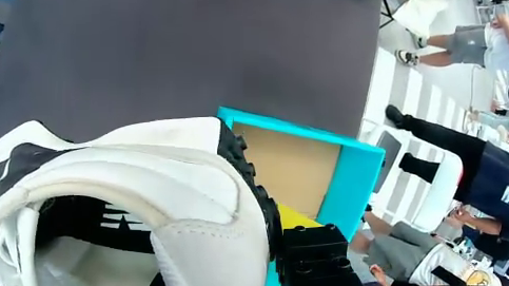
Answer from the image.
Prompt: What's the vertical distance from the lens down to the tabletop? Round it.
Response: 42 cm

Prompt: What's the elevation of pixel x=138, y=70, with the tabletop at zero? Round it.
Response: 0 cm

